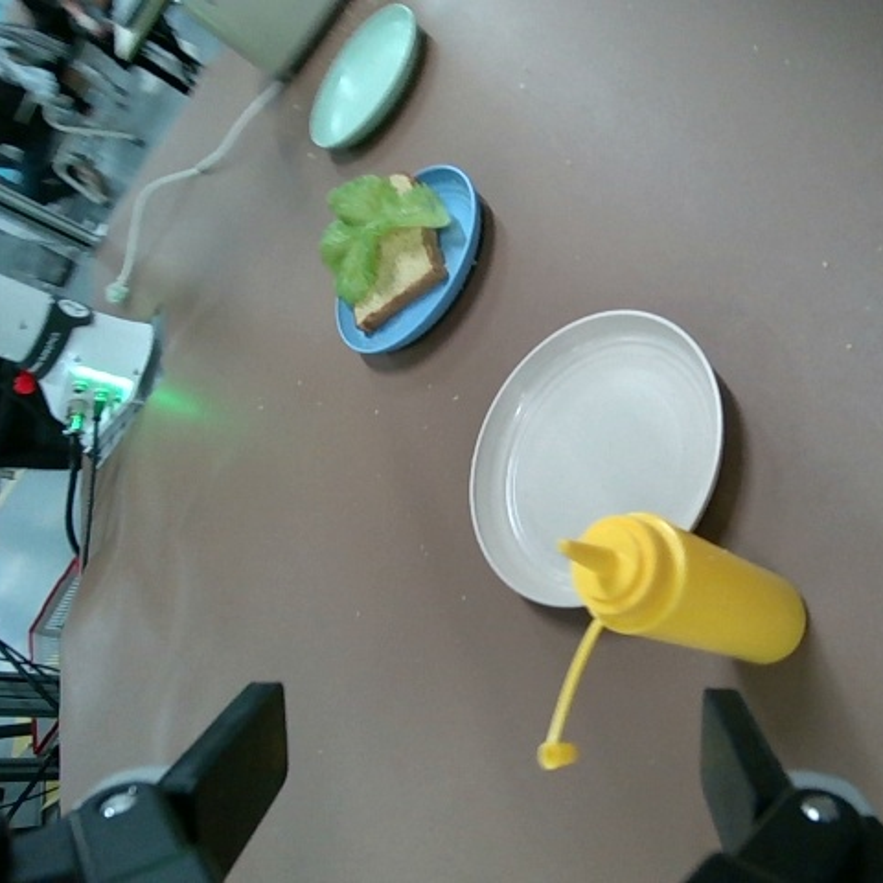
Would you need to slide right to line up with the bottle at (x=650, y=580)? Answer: yep
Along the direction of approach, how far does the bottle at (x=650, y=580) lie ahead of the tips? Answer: 9 centimeters
